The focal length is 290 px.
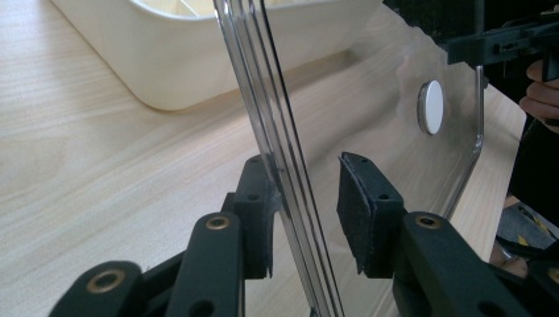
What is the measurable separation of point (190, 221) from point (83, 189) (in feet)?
0.198

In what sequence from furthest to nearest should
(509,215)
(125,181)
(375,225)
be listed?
(509,215) > (125,181) > (375,225)

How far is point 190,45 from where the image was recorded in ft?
0.536

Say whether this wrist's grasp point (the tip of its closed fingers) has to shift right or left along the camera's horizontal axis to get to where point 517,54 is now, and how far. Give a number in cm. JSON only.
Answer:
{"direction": "right", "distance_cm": 20.0}

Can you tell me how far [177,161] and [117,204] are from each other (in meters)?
0.043

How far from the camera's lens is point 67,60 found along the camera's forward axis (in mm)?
203

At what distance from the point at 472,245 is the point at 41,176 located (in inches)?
12.09

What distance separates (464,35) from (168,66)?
0.877 ft

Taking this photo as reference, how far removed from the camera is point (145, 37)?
0.154 m

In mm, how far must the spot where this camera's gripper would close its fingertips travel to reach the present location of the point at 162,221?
94

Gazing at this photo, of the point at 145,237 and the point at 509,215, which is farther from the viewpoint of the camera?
the point at 509,215

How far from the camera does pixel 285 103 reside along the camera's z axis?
80 mm

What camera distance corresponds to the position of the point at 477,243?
239 millimetres

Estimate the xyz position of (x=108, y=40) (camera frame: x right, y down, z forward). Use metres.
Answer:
(-0.110, -0.076, 0.183)

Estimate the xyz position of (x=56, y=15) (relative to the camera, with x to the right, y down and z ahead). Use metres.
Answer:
(-0.176, -0.113, 0.224)

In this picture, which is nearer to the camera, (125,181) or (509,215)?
(125,181)

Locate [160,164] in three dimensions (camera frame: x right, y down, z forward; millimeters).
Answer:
(-76, 4, 182)

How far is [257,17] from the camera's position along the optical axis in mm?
72

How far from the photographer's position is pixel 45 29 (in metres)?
0.211

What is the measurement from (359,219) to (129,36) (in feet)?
0.519

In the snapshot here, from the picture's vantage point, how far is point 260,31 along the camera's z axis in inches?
2.89

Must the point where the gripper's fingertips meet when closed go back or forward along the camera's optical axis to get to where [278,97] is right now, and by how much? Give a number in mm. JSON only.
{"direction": "back", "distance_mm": 35}

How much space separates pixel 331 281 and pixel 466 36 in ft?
0.921

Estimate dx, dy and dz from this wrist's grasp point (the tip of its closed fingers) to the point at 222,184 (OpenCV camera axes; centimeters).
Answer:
(-4.7, 0.9, 7.5)

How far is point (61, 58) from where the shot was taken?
0.201 metres

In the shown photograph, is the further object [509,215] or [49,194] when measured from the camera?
[509,215]

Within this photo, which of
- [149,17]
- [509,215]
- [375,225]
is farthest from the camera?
[509,215]
